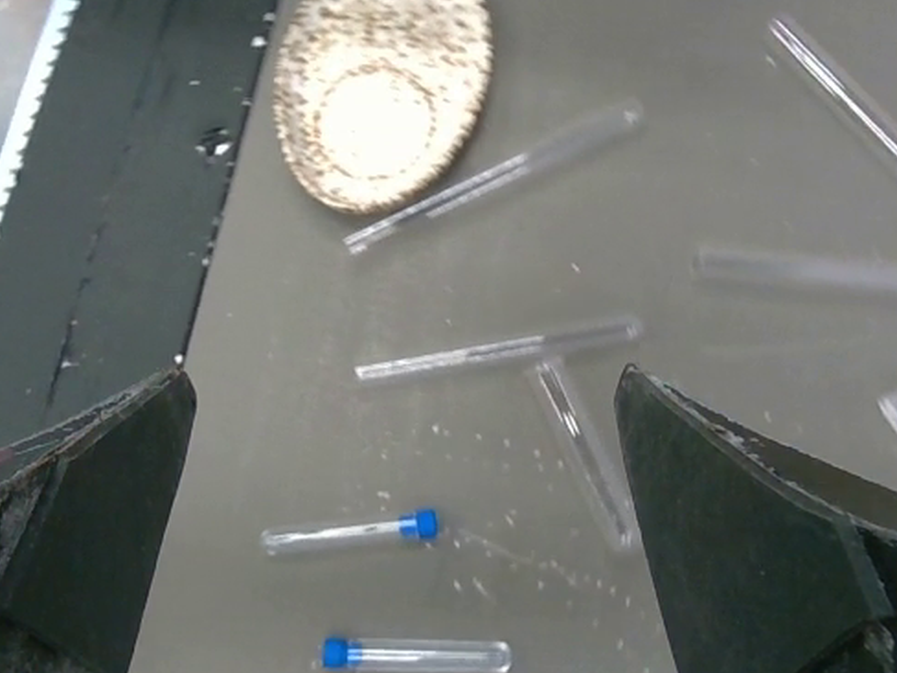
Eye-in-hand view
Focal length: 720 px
The range from the camera to the blue-capped vial near (418, 526) is 0.342 m.
The range from the camera to the round speckled disc is 0.402 m.
